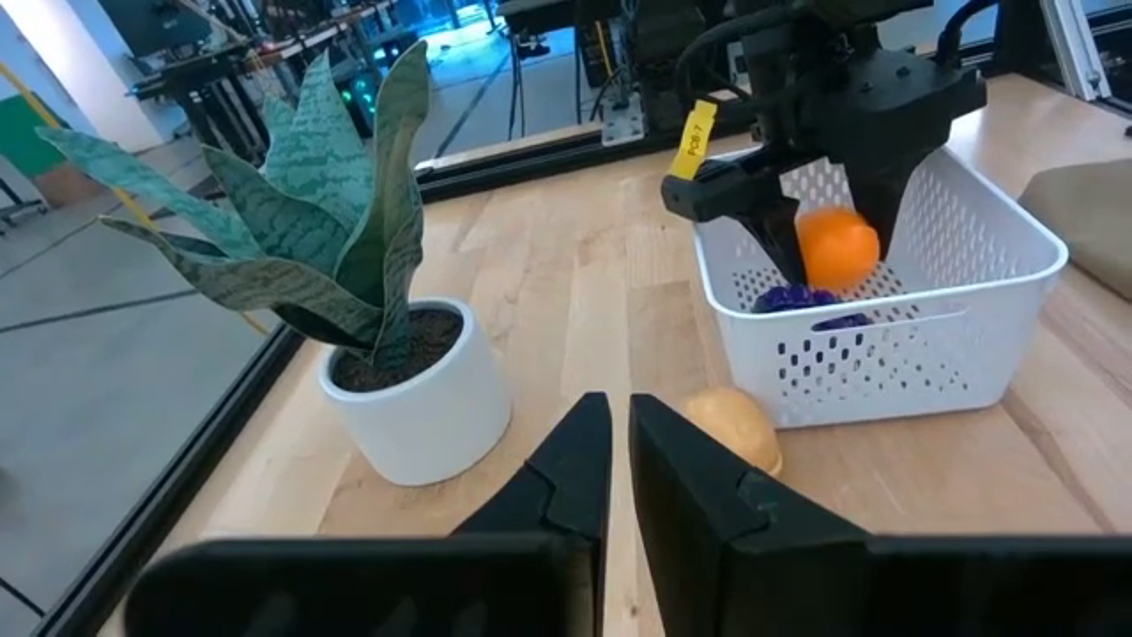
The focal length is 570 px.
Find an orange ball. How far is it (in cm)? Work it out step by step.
Position in the image: (839, 241)
Edge pixels: (830, 205), (849, 286)
Span in the image = sqrt((849 - 830)^2 + (286 - 205)^2) = 83 px
True span: about 5.1 cm
Depth = focal length * true span / span in the image = 570 * 5.1 / 83 = 35.0 cm
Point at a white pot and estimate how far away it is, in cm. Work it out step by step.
Position in the image: (427, 425)
Edge pixels: (351, 434), (492, 357)
Span in the image = sqrt((492 - 351)^2 + (434 - 357)^2) = 161 px
True span: about 9.2 cm
Depth = focal length * true span / span in the image = 570 * 9.2 / 161 = 32.6 cm
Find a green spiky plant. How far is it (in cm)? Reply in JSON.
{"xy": [292, 237], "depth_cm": 28.2}
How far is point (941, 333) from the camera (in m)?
0.25
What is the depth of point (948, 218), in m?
0.33
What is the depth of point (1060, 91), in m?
0.53
